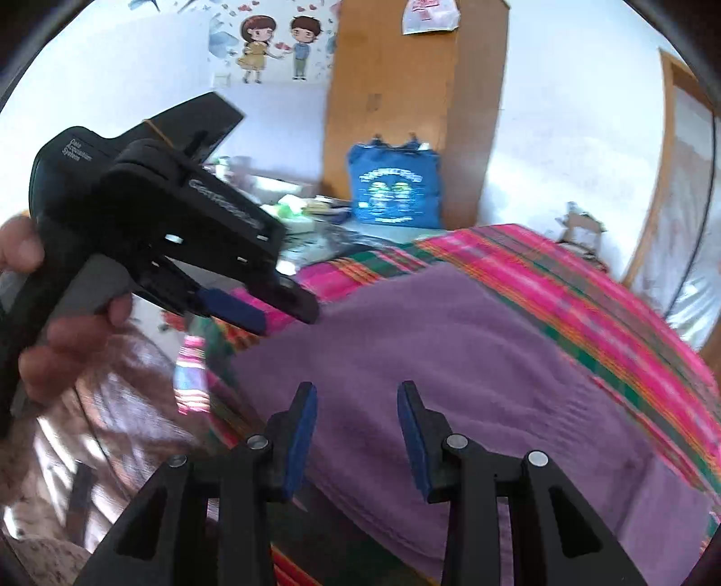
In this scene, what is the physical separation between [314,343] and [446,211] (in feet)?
4.16

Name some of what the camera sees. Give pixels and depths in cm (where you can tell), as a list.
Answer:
- wooden wardrobe (415,112): 94.7 cm
- cartoon couple sticker (275,45)

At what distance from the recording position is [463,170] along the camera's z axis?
1152 mm

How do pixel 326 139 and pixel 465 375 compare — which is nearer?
pixel 465 375

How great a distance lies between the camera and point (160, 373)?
18.62 inches

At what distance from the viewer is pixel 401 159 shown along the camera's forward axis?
0.70 metres

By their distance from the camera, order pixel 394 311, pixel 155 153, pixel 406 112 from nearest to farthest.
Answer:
pixel 155 153, pixel 394 311, pixel 406 112

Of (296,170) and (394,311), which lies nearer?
(394,311)

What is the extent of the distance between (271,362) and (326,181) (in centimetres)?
163.8

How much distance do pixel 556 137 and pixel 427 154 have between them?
3.008ft

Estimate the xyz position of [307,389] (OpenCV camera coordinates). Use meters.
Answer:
(-0.021, 0.030, 0.109)

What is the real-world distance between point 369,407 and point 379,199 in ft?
2.36

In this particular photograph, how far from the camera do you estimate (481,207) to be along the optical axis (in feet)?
4.76

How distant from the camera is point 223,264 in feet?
0.37

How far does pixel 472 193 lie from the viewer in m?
1.33

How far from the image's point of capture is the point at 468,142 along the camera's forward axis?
41.55 inches

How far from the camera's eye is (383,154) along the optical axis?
69.7 cm

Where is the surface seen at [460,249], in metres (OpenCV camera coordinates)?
(0.169, -0.111, 0.427)
